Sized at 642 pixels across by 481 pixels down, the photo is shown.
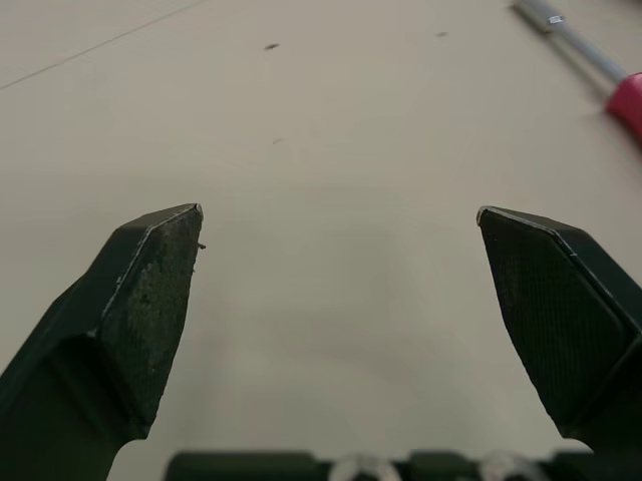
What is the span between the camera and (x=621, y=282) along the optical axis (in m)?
0.061

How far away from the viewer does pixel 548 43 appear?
22.8 centimetres

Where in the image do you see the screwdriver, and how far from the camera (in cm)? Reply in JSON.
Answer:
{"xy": [630, 102], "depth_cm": 17.7}

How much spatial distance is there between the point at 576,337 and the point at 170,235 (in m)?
0.075

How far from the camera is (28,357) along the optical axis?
53 millimetres

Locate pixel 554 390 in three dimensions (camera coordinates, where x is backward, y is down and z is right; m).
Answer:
(-0.069, 0.027, 0.042)

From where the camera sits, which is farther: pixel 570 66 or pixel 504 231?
pixel 570 66

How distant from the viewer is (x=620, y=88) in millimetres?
181

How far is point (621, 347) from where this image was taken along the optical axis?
2.21 inches

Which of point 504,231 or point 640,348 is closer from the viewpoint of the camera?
point 640,348

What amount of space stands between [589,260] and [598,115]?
0.166 metres

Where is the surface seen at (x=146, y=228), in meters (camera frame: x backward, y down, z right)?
(-0.070, -0.002, -0.031)

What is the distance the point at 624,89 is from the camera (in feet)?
0.588

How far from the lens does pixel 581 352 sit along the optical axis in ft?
0.206

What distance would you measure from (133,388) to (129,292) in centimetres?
1.5

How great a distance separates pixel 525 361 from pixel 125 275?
7.5cm

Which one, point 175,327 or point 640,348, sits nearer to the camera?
point 640,348

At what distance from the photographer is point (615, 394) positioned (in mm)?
59
